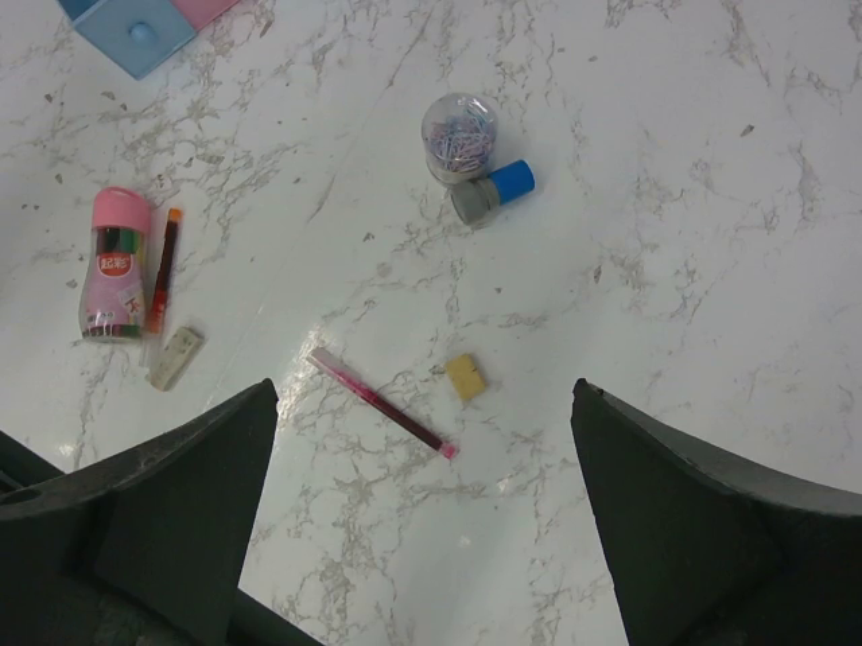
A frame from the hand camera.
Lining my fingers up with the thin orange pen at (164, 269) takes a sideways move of twenty-three centimetres left.
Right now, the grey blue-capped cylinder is thirty centimetres from the gripper tips.
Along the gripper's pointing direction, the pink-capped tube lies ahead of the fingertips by twenty-three centimetres.
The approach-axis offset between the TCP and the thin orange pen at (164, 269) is twenty-five centimetres.
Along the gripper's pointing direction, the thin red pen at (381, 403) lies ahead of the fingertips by fourteen centimetres.
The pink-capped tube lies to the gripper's left.
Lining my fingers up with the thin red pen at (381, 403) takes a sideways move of three centimetres left.
